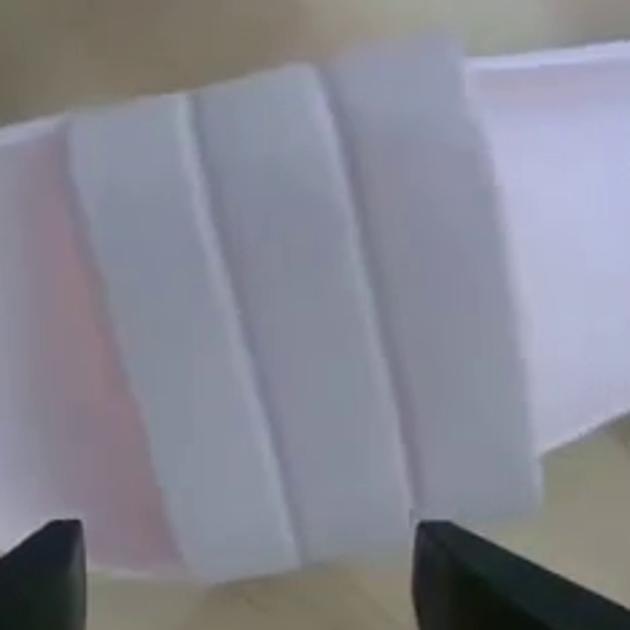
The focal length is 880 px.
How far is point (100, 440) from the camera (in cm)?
19.9
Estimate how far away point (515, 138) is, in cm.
21.6
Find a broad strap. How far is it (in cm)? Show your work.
Location: (286, 187)
Endpoints: (258, 73), (366, 554)
Size in the image = √((366 - 258)² + (554 - 73)²) = 493 px
Real size ≈ 9.5 cm
Depth = focal length · real size / size in the image = 880 · 9.5 / 493 = 17.0 cm
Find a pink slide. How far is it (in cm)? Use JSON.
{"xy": [227, 319], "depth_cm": 16.7}
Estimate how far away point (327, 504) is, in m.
0.176
